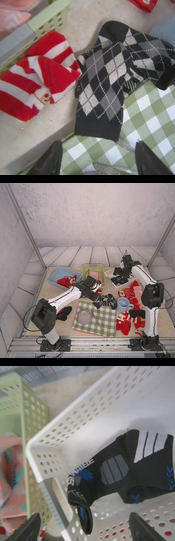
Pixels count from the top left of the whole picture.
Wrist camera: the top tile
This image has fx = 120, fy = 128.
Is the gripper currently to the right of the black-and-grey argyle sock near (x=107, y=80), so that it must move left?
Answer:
no
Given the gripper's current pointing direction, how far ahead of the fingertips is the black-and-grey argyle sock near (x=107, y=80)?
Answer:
around 9.0 cm
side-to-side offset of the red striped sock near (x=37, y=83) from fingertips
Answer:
left: 8.9 cm
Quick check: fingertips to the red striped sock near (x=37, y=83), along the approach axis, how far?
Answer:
around 9.2 cm
